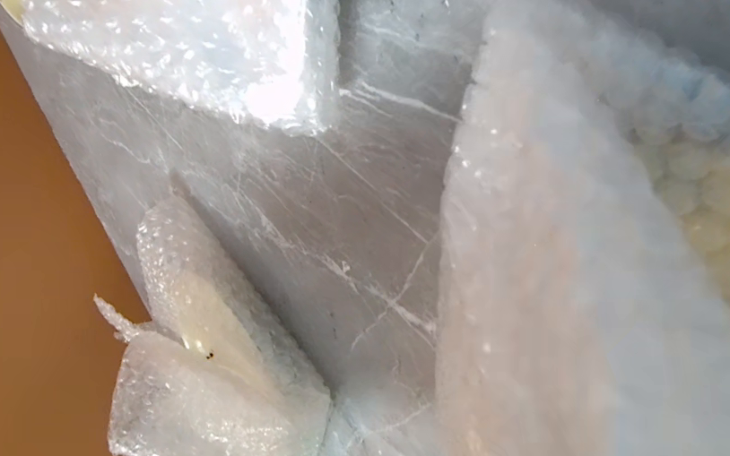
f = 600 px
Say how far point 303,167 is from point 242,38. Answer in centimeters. 10.0
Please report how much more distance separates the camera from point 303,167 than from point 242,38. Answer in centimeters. 9.4
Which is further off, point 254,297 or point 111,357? point 111,357
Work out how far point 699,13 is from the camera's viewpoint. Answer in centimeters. 13.4
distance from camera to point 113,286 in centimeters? 70.1
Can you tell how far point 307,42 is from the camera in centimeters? 20.5
